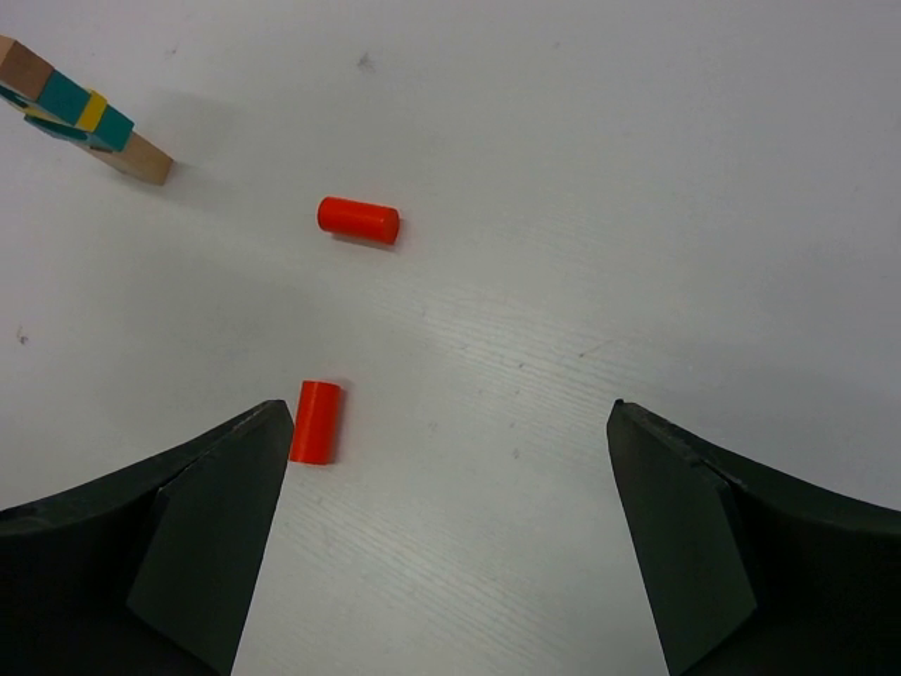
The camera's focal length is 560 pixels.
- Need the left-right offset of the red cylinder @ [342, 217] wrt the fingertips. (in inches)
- 2.7 in left
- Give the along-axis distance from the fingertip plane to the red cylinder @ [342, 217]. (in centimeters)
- 21.0 cm
